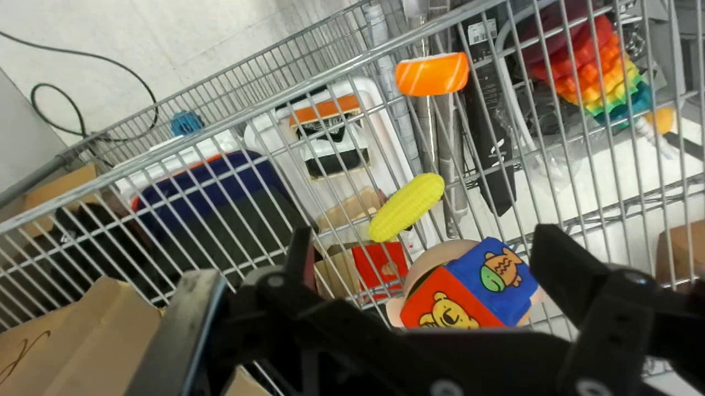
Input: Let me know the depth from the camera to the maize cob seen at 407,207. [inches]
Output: Estimated at 15.2 in.
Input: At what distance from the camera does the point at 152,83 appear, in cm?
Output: Approximately 101.5 cm.
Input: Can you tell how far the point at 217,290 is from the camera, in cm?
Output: It's roughly 11.0 cm from the lens.
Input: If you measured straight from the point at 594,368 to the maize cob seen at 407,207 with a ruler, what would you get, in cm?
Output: About 31.3 cm.
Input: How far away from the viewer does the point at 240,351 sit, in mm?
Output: The point at 240,351 sits about 112 mm away.
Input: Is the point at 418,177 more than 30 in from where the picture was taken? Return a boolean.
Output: False
